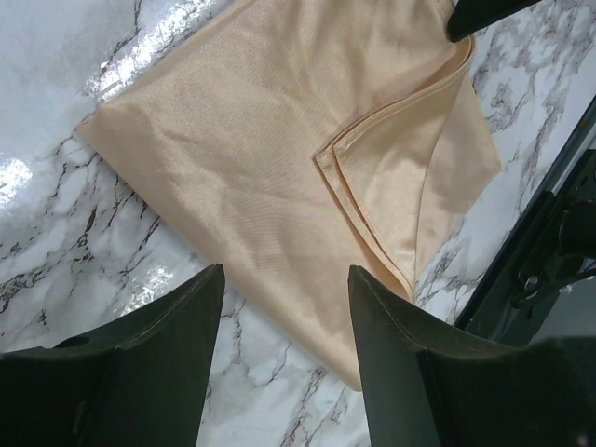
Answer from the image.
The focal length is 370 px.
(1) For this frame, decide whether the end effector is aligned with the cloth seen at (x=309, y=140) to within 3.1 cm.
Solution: yep
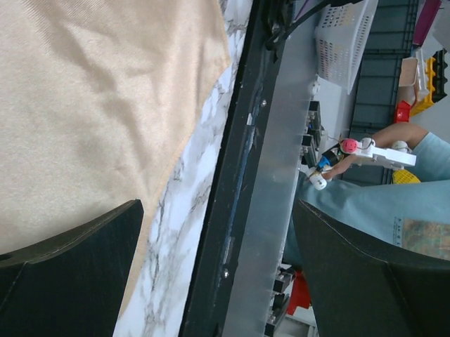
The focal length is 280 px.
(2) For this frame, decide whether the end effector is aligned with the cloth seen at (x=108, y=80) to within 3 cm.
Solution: nope
